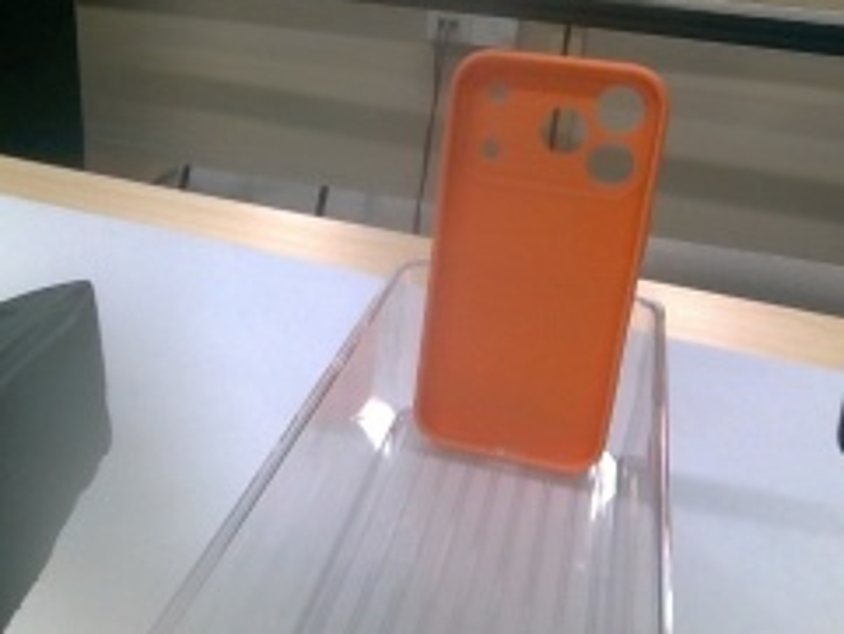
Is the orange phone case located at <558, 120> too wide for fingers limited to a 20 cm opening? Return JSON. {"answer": false}
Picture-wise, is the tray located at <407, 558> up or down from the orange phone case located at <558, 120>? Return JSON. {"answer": "down"}
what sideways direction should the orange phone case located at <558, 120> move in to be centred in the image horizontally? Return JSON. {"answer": "left"}
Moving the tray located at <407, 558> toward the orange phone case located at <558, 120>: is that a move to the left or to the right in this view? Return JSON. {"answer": "right"}
